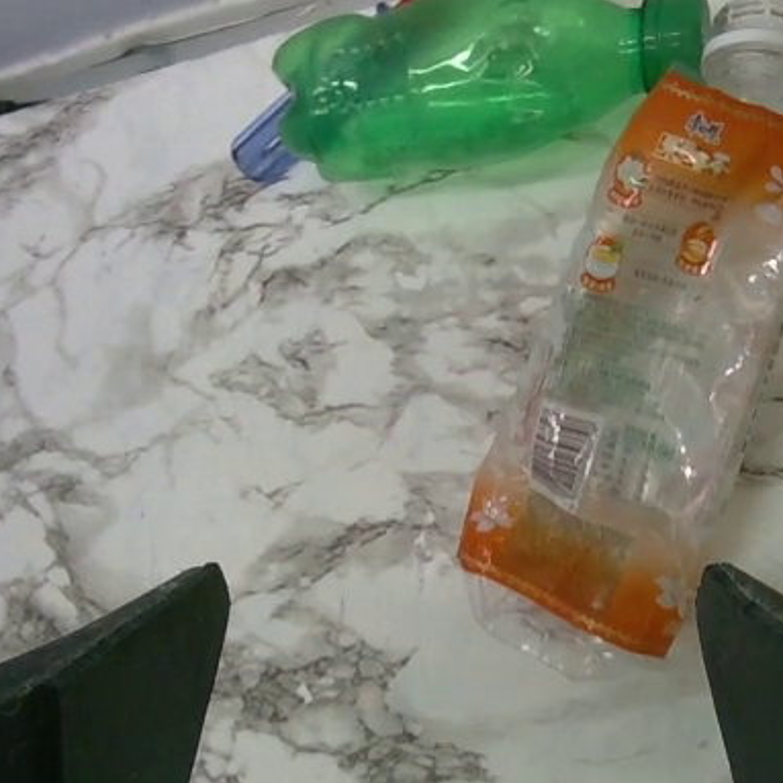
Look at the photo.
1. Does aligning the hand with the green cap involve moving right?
Yes.
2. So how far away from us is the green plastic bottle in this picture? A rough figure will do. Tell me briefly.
The green plastic bottle sits about 28 cm away.
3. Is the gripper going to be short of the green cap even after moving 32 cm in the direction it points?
No.
